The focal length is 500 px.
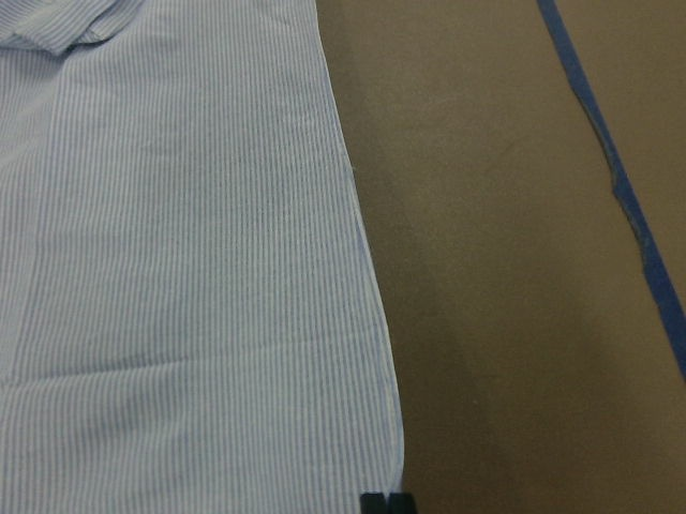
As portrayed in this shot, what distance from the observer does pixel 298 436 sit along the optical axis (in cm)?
19.4

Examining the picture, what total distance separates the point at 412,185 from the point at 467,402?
0.103 metres

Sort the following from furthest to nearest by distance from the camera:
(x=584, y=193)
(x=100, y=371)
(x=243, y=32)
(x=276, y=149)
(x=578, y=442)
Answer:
(x=243, y=32)
(x=276, y=149)
(x=584, y=193)
(x=100, y=371)
(x=578, y=442)

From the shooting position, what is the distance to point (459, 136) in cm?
25.1

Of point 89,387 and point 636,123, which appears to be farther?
point 636,123

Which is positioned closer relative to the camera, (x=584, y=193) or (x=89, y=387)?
(x=89, y=387)

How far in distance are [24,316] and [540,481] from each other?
0.225 metres

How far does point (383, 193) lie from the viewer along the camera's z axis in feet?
0.786

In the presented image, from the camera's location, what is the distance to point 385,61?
275mm

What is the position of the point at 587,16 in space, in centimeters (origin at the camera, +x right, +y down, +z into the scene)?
(13.7, -13.5, 27.9)

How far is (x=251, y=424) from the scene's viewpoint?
19.7 centimetres

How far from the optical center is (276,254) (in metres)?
0.228

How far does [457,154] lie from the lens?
0.807 feet

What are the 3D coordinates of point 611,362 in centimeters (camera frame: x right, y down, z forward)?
(10.8, 4.3, 19.9)

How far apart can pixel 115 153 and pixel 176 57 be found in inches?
2.70

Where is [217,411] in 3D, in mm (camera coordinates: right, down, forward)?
(-51, 63, 200)

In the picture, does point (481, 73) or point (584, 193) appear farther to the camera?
point (481, 73)

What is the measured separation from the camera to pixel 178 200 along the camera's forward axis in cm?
24.3

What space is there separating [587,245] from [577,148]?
2.10 inches

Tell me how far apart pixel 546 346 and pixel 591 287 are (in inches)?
1.35

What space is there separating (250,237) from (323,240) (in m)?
0.034

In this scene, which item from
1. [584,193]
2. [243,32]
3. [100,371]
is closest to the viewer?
[100,371]

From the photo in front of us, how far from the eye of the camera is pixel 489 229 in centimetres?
22.8
